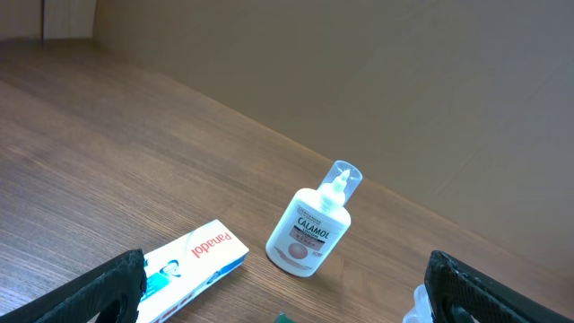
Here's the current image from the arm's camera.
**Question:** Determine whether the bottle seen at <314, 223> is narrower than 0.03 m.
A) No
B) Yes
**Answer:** A) No

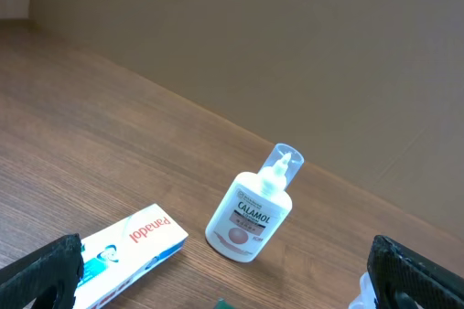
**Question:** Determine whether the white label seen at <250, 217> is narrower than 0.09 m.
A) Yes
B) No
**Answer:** A) Yes

